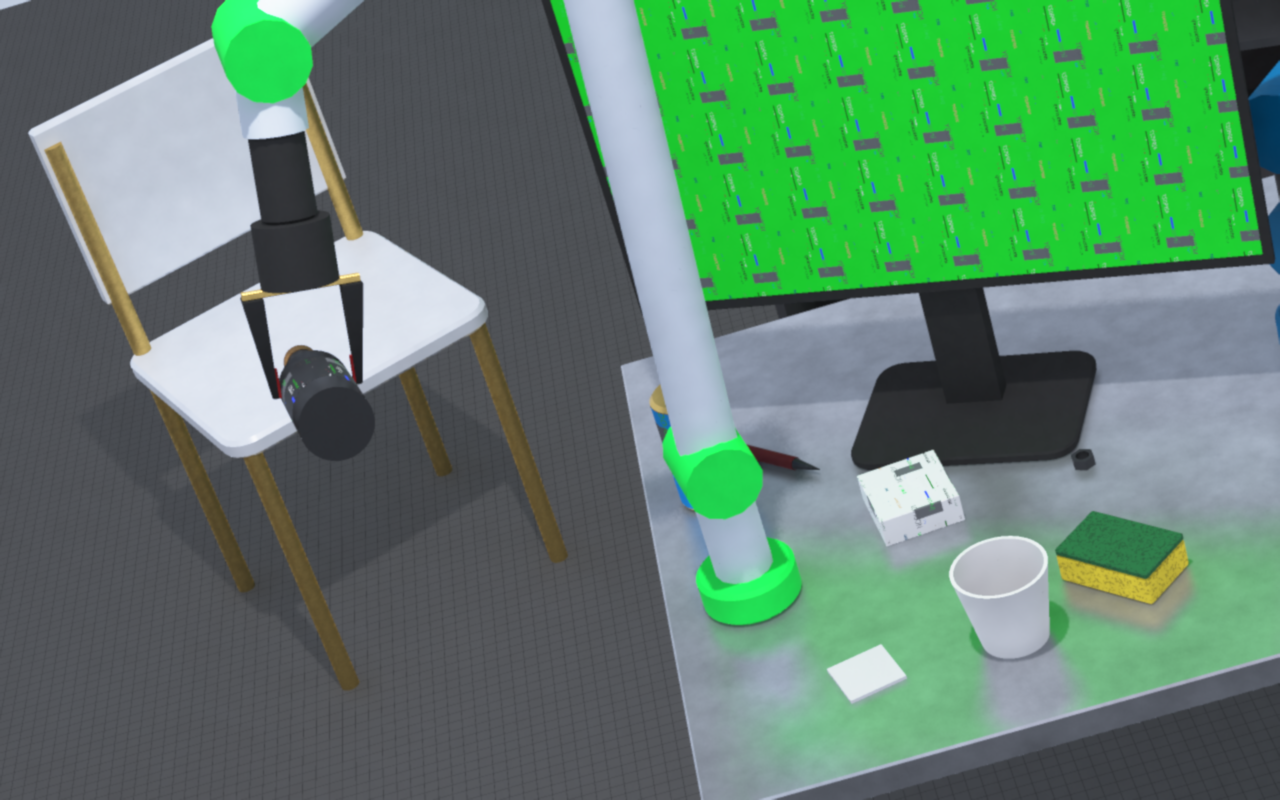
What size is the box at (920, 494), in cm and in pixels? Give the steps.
Real size ≈ 7.8 cm
Endpoints: (870, 511), (951, 484)
Size in pixels = √((951 - 870)² + (511 - 484)²) = 85 px
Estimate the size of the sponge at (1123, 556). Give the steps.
Real size ≈ 10.3 cm
Endpoints: (1064, 540), (1180, 572)
Size in pixels = √((1180 - 1064)² + (572 - 540)²) = 120 px
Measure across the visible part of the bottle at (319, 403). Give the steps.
Real size ≈ 5.8 cm
Endpoints: (292, 421), (354, 381)
Size in pixels = √((354 - 292)² + (421 - 381)²) = 74 px
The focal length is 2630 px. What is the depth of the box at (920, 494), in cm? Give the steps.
Depth = focal length × real size / size in pixels = 2630 × 7.8 / 85 = 241.3 cm
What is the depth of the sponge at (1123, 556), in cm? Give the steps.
Depth = focal length × real size / size in pixels = 2630 × 10.3 / 120 = 225.7 cm
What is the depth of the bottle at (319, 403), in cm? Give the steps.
Depth = focal length × real size / size in pixels = 2630 × 5.8 / 74 = 206.1 cm
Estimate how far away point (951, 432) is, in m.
2.50
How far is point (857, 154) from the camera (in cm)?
239.2
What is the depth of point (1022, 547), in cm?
222.2
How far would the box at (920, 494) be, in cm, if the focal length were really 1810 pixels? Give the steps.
Depth = focal length × real size / size in pixels = 1810 × 7.8 / 85 = 166.1 cm
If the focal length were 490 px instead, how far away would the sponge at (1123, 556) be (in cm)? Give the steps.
Depth = focal length × real size / size in pixels = 490 × 10.3 / 120 = 42.1 cm
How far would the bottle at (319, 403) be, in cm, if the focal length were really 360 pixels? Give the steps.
Depth = focal length × real size / size in pixels = 360 × 5.8 / 74 = 28.2 cm
